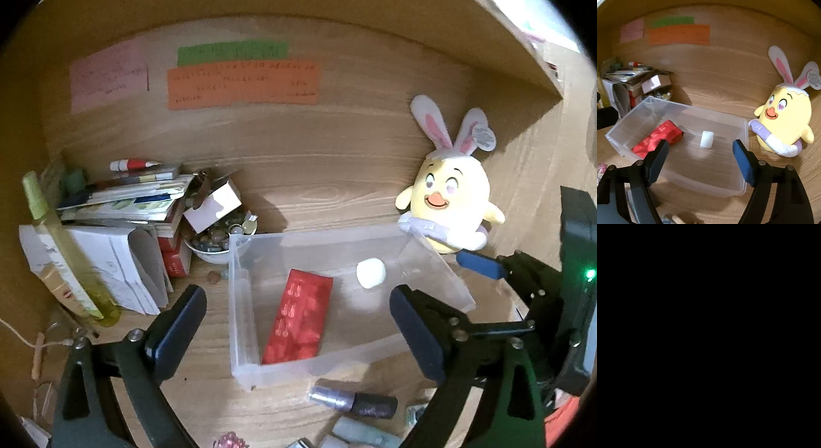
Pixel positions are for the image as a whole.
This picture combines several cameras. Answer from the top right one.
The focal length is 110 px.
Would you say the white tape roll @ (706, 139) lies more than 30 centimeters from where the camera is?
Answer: no
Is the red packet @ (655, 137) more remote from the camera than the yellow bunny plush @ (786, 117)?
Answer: yes
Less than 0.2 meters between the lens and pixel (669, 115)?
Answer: no
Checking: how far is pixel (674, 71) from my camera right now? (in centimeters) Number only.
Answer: 32.0
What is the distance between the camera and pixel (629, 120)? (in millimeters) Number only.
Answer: 190
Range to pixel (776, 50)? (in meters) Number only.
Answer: 0.204
